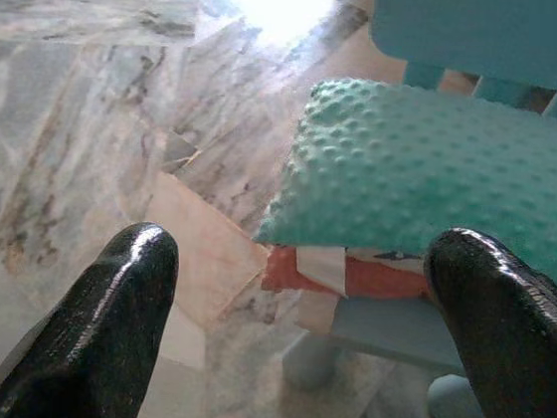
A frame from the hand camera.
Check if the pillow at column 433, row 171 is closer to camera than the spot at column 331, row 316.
yes
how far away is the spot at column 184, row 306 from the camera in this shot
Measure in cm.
roughly 81.5 cm
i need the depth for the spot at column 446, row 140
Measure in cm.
roughly 41.1 cm
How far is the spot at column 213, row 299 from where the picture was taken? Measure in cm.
roughly 82.5 cm
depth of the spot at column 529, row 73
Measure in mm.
roughly 486 mm
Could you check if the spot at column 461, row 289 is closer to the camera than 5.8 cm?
no
